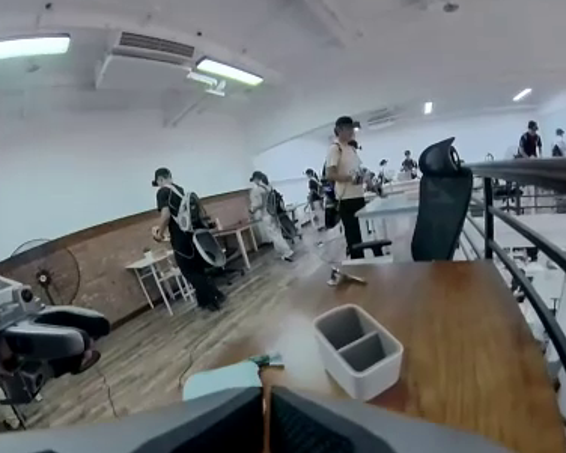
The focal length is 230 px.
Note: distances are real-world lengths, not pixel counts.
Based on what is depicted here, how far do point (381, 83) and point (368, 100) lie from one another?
346 millimetres

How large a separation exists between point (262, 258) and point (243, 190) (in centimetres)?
159.3

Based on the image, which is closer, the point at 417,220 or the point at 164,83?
the point at 417,220

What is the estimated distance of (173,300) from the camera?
9.892 feet

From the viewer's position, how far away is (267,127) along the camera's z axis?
15.012 feet

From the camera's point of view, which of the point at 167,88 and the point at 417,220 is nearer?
the point at 417,220

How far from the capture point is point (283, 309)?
60.1 centimetres

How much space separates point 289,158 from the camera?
16.606 ft

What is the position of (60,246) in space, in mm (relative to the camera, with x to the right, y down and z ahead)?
(-2740, 108, 2093)

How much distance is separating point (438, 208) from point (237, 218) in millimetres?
3978

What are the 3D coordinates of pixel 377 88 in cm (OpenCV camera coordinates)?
(151.6, -228.1, 342.5)

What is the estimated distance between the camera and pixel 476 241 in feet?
4.694

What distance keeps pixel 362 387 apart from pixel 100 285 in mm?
3392

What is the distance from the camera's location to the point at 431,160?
1056 millimetres

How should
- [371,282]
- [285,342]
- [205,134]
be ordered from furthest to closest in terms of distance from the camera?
[205,134] → [371,282] → [285,342]

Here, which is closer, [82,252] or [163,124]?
[82,252]

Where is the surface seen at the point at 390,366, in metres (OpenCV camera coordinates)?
(0.153, 0.185, 0.259)

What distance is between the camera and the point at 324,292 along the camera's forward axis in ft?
2.127

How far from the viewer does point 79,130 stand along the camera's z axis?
93.61 inches

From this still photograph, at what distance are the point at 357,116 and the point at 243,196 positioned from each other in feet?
8.774

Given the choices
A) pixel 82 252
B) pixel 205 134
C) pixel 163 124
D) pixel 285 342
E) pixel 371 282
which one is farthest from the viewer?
pixel 205 134

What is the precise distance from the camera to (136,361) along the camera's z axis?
1613 mm

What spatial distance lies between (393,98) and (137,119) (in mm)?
3977
